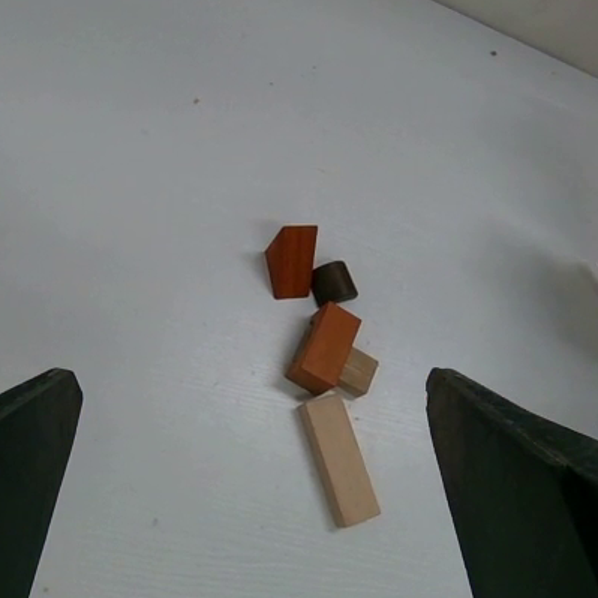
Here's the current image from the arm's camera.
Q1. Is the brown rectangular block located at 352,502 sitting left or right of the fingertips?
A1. Right.

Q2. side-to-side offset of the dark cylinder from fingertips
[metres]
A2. 0.054 metres to the right, roughly.

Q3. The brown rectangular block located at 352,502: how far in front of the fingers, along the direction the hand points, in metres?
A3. About 0.071 metres.

